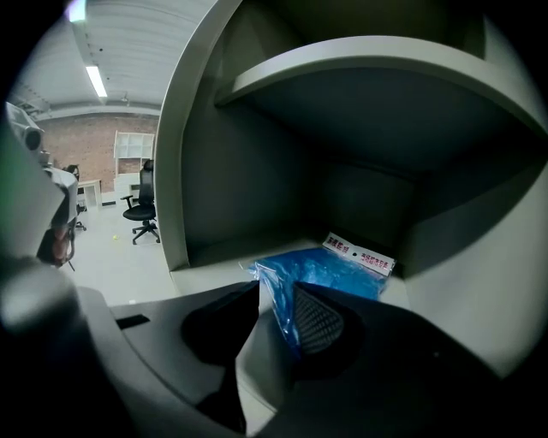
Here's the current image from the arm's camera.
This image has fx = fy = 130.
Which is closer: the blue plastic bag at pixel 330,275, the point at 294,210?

The blue plastic bag at pixel 330,275

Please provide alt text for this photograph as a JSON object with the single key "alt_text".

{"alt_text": "A wide-angle view of a black gripper at a blue plastic package inside a shelf compartment, with a room containing an office chair and a brick wall visible to the left."}

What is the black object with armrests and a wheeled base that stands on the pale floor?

It is an office chair.

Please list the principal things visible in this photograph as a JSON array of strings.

["blue plastic package with a white and red header card", "shelving unit", "black gripper", "black office chair", "brick wall", "ceiling light", "pale floor"]

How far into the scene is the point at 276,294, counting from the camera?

119mm

